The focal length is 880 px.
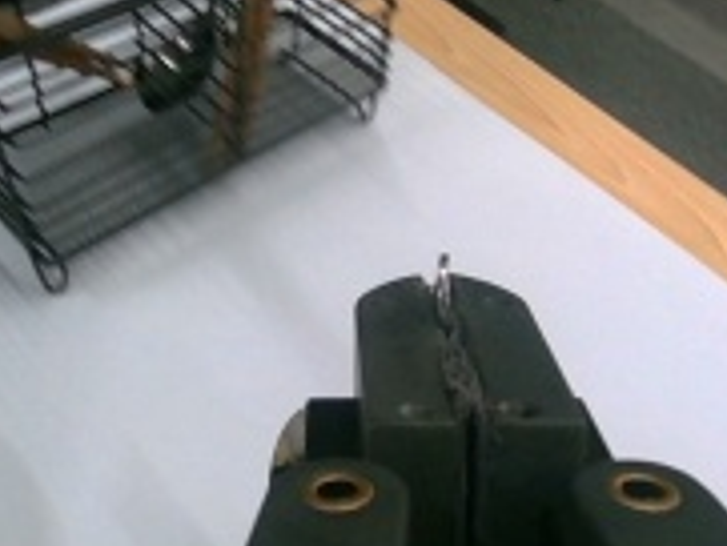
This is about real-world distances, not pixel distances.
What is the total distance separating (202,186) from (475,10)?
1.43 metres

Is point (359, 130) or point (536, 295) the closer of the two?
point (536, 295)

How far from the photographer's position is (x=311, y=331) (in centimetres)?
37.9

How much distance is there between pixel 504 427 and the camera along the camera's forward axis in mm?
78

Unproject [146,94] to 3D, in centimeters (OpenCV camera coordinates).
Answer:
(-10.2, -8.4, 41.4)

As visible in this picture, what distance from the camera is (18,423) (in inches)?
13.06

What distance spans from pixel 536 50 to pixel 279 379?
145.3cm

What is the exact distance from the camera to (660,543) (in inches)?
2.58

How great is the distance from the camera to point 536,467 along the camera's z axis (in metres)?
0.08

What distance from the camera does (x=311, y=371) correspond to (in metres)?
0.37

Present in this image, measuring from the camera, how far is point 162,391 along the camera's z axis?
0.35 metres

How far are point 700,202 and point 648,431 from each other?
18.3 cm

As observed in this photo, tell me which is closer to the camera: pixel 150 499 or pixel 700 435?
pixel 150 499

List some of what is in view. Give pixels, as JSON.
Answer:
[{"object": "wire basket", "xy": [170, 62]}]

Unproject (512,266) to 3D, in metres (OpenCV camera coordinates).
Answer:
(0.071, -0.003, 0.420)

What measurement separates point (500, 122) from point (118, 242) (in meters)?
0.22

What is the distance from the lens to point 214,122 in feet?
1.30

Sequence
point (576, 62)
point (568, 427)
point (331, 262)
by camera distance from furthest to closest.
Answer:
point (576, 62)
point (331, 262)
point (568, 427)
